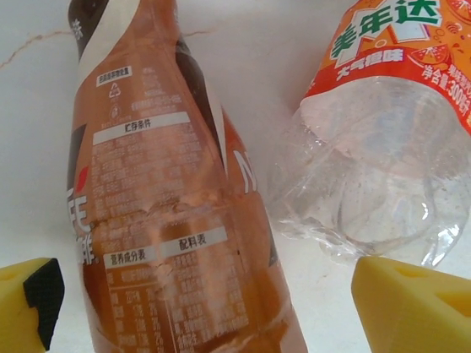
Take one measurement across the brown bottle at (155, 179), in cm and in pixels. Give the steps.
Real size ≈ 5.1 cm
Edges: (67, 206), (246, 153)
Size in the image = √((246 − 67)² + (206 − 153)²) = 187 px
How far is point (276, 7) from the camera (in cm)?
14.8
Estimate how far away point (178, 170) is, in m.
0.081
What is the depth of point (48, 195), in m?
0.128
